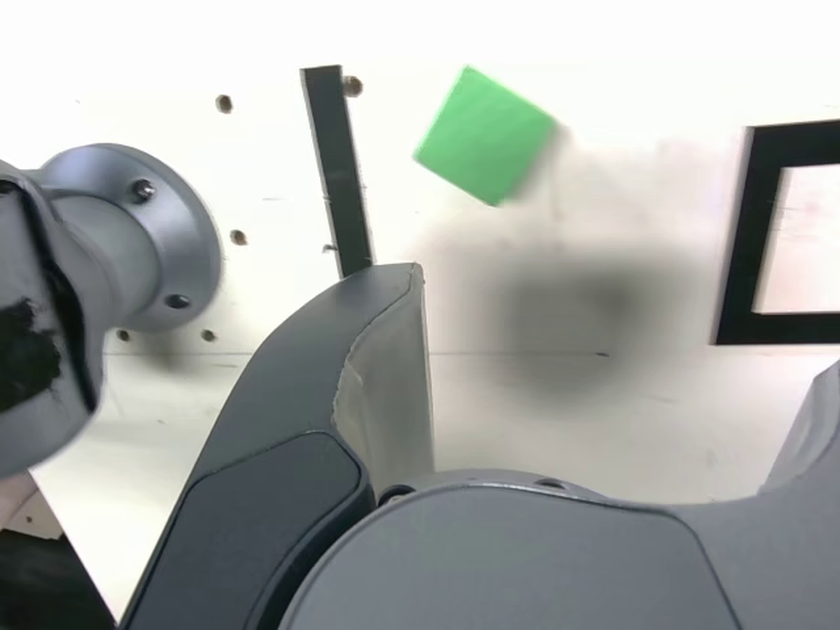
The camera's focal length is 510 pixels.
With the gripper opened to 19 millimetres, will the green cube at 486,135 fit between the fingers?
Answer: No
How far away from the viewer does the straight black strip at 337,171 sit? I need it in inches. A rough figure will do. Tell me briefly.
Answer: The distance between the lens and the straight black strip at 337,171 is 10 inches.
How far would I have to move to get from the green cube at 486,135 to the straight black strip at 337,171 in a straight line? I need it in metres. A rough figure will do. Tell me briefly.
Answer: From the green cube at 486,135 to the straight black strip at 337,171 it is 0.09 metres.
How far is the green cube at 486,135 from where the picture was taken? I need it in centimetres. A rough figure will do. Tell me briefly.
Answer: The green cube at 486,135 sits 19 centimetres from the camera.
